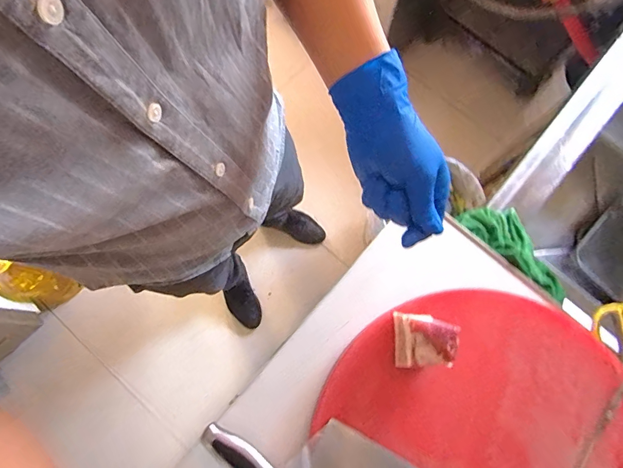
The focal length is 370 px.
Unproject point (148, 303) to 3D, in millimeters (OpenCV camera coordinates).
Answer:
(-564, 239, 1280)

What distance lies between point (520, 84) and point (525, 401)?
1.484 m

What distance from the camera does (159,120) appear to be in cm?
23.7

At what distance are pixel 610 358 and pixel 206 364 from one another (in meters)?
1.086

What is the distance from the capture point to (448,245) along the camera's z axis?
1.736ft

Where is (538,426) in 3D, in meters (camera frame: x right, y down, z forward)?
(0.267, 0.227, 0.437)

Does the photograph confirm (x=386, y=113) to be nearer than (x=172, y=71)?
No

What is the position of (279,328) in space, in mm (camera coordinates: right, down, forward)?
(-112, 332, 1314)

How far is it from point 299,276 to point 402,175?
1.074 metres

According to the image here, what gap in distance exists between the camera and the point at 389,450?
41.9cm

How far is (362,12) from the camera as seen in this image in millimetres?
309

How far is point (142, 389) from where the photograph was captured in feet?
4.142

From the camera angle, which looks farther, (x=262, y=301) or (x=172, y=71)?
(x=262, y=301)

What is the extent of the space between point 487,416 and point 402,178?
313 millimetres

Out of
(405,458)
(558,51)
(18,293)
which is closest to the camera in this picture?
(405,458)

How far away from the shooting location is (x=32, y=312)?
3.741 feet

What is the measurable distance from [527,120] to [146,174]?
5.479 feet

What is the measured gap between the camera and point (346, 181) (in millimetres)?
1415

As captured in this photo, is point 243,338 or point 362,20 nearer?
point 362,20

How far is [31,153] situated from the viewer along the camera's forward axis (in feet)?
0.597

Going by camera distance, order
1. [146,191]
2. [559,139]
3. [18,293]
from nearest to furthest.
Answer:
[146,191], [559,139], [18,293]

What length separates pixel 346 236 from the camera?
139.4 centimetres

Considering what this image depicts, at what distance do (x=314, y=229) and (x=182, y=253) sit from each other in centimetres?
103.9
